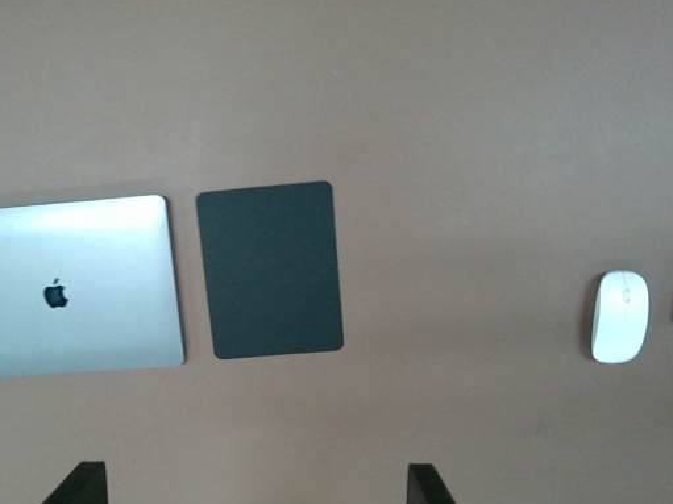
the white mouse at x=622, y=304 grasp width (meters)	0.062
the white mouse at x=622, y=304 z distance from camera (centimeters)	59.7
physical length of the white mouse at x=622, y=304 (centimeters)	11.1
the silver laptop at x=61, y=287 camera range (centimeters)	62.6
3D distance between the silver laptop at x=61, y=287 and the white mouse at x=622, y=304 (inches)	26.6
